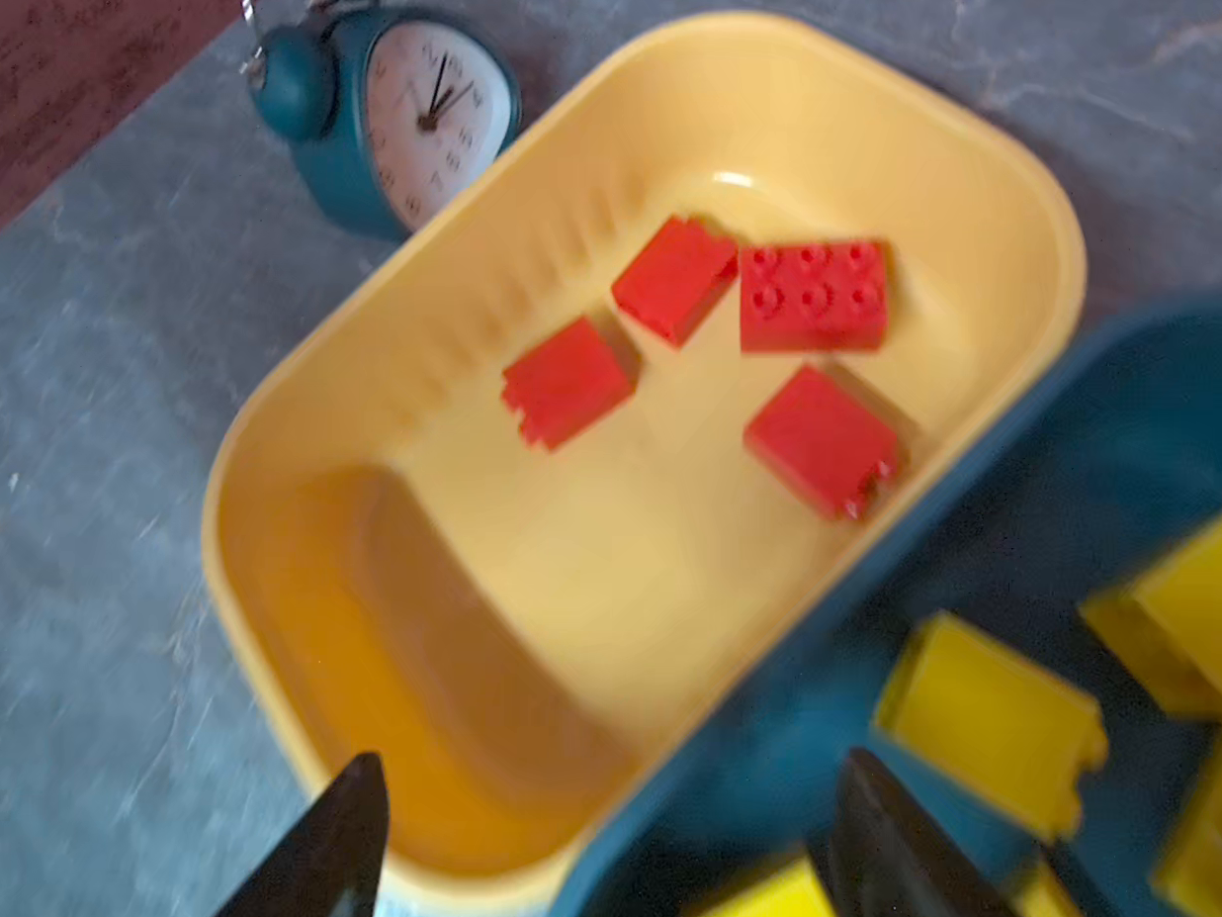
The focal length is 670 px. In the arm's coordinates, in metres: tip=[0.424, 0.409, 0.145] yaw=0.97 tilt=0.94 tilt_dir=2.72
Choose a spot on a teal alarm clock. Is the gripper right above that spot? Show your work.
Teal alarm clock: pixel (385, 93)
Where the gripper would land: (661, 781)
Error right in the picture ~ -0.097 m
Error up in the picture ~ 0.223 m
Picture right, in the arm's axes = (cos(yaw), sin(yaw)) = (cos(0.97), sin(0.97)) = (0.565, 0.825)
Picture up, in the arm's axes = (-sin(yaw), cos(yaw)) = (-0.825, 0.565)
Move = error right * picture right + error up * picture up = -0.097 * (0.565, 0.825) + 0.223 * (-0.825, 0.565) = (-0.239, 0.046) m
Target = tip + move = (0.424, 0.409) + (-0.239, 0.046) = (0.185, 0.455) m
Distance to move = sqrt((-0.239)**2 + 0.046**2) = 0.243 m
Lined up (within 0.02 m)? 0.243 >= 0.02, so no
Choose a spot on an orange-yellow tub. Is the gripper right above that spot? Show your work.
Orange-yellow tub: pixel (496, 612)
Where the gripper would land: (661, 781)
Error right in the picture ~ -0.067 m
Error up in the picture ~ 0.049 m
Picture right, in the arm's axes = (cos(yaw), sin(yaw)) = (cos(0.97), sin(0.97)) = (0.565, 0.825)
Picture up, in the arm's axes = (-sin(yaw), cos(yaw)) = (-0.825, 0.565)
Move = error right * picture right + error up * picture up = -0.067 * (0.565, 0.825) + 0.049 * (-0.825, 0.565) = (-0.078, -0.028) m
Target = tip + move = (0.424, 0.409) + (-0.078, -0.028) = (0.346, 0.381) m
Distance to move = sqrt((-0.078)**2 + (-0.028)**2) = 0.083 m
Lined up (within 0.02 m)? 0.083 >= 0.02, so no
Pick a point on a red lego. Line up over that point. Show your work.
Red lego: pixel (820, 439)
Where the gripper would land: (661, 781)
Error right in the picture ~ 0.050 m
Error up in the picture ~ 0.092 m
Picture right, in the arm's axes = (cos(yaw), sin(yaw)) = (cos(0.97), sin(0.97)) = (0.565, 0.825)
Picture up, in the arm's axes = (-sin(yaw), cos(yaw)) = (-0.825, 0.565)
Move = error right * picture right + error up * picture up = 0.050 * (0.565, 0.825) + 0.092 * (-0.825, 0.565) = (-0.048, 0.093) m
Target = tip + move = (0.424, 0.409) + (-0.048, 0.093) = (0.376, 0.502) m
Distance to move = sqrt((-0.048)**2 + 0.093**2) = 0.105 m
Lined up before moving (within 0.02 m)? 0.105 >= 0.02, so no
